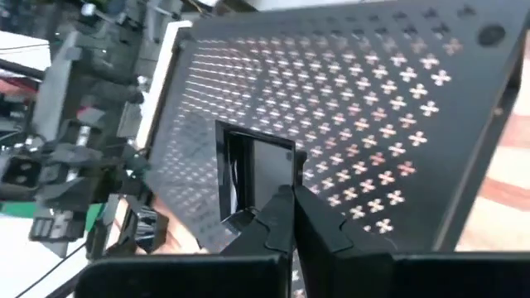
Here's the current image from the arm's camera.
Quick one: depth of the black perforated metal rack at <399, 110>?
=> 0.141 metres.
